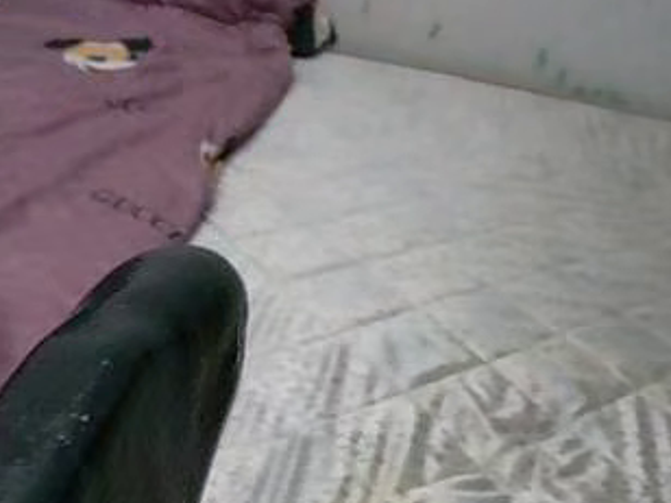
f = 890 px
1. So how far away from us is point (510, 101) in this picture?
139cm
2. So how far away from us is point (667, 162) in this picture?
125cm
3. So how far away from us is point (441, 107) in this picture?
132cm
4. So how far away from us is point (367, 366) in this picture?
76cm
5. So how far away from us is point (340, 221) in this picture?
98cm
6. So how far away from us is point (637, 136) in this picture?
133cm
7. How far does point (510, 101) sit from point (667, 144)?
26cm
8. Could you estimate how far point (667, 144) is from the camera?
131cm
